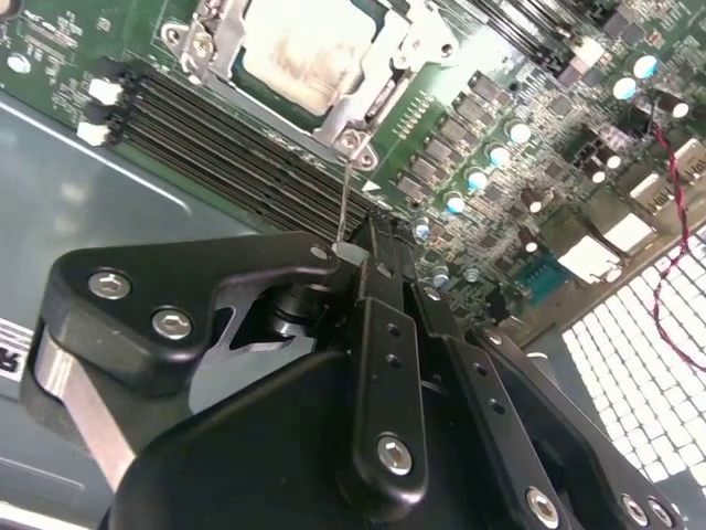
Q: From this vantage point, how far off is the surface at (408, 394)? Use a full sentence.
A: In camera coordinates, the surface at (408, 394) has a depth of 7.5 cm.
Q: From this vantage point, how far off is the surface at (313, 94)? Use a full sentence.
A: In camera coordinates, the surface at (313, 94) has a depth of 17.7 cm.
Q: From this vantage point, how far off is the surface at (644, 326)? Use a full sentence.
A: In camera coordinates, the surface at (644, 326) has a depth of 17.1 cm.
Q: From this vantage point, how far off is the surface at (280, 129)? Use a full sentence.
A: In camera coordinates, the surface at (280, 129) has a depth of 19.3 cm.
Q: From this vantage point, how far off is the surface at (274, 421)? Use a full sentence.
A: In camera coordinates, the surface at (274, 421) has a depth of 6.6 cm.
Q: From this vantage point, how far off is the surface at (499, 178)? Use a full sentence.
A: In camera coordinates, the surface at (499, 178) has a depth of 20.2 cm.
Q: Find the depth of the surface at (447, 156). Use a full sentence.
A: The camera sees the surface at (447, 156) at a depth of 19.0 cm.
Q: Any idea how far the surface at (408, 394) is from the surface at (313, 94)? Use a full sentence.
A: Taking depth into account, the surface at (408, 394) and the surface at (313, 94) are 13.9 cm apart.
